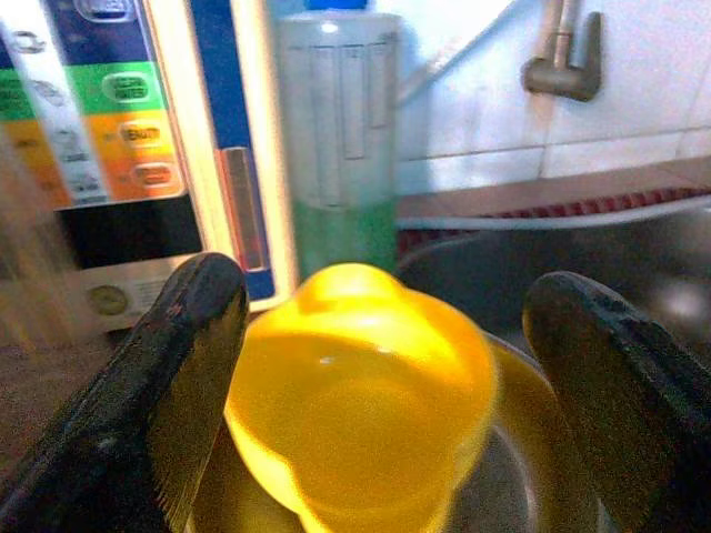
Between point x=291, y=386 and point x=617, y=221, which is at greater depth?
point x=617, y=221

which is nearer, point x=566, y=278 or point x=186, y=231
point x=566, y=278

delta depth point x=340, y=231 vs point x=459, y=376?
2.3 in

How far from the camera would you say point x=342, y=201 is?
9.5 in

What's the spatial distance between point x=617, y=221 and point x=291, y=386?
14.8 in

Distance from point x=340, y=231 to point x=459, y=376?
4.1 in

